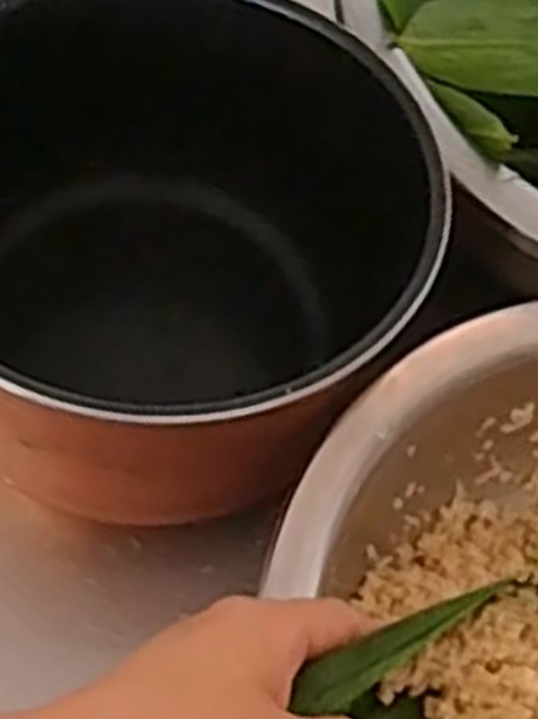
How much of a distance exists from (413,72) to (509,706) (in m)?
0.283

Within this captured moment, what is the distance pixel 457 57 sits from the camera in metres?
0.537

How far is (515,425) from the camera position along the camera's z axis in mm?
507

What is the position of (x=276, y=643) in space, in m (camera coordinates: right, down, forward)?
(0.001, 0.076, 0.320)

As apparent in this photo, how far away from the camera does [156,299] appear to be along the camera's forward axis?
1.877ft

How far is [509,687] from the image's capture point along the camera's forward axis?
353mm

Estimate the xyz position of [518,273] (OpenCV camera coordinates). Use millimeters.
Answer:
(124, -45, 581)

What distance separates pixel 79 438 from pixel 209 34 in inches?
9.74

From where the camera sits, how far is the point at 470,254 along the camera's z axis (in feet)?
1.908

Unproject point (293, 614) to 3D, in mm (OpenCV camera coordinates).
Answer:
(6, 72, 335)

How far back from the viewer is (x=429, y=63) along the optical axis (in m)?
0.530

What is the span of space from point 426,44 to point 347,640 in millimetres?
299

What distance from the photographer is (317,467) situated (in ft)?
1.426

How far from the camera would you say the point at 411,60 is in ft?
1.724

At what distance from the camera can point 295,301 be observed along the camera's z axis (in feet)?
1.877
